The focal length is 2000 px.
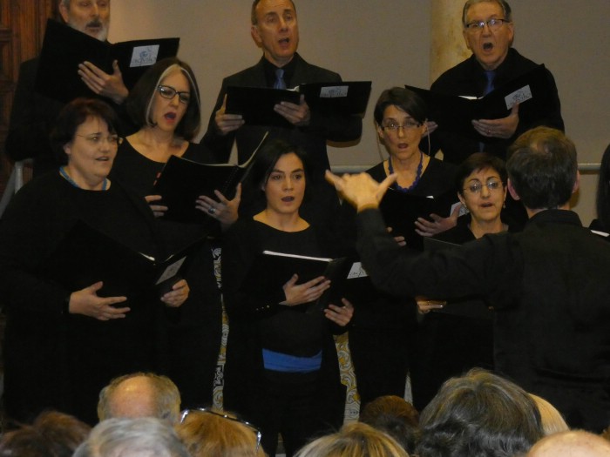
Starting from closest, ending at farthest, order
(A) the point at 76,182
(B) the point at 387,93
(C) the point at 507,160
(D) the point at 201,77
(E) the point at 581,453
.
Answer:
(E) the point at 581,453
(C) the point at 507,160
(A) the point at 76,182
(B) the point at 387,93
(D) the point at 201,77

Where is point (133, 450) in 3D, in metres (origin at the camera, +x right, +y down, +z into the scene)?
(-0.32, 0.42, 3.76)

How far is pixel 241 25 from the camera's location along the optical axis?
15133 mm

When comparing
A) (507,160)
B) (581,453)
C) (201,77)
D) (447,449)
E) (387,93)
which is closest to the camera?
(581,453)

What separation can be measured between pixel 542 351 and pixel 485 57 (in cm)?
433

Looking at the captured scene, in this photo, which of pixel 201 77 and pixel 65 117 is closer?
pixel 65 117

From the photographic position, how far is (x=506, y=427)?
4.75m

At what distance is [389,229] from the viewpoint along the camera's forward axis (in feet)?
30.8

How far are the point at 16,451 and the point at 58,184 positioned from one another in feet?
13.5

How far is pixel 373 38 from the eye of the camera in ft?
51.2

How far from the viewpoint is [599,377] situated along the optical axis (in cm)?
652

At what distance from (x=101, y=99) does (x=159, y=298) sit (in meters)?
1.33

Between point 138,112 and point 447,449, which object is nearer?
point 447,449

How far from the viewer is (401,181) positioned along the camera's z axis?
10.3 meters

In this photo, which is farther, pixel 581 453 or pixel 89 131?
pixel 89 131

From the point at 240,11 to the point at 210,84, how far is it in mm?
599

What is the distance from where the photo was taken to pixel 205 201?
938cm

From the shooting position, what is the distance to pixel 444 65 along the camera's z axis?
13148 mm

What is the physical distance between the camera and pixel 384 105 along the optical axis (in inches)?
416

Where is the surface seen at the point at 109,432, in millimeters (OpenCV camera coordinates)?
(-380, 396, 3896)

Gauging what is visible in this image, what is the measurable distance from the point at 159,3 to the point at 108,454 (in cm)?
1131

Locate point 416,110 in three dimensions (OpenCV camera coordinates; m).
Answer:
(0.58, -0.62, 10.42)

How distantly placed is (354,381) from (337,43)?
4.94 m
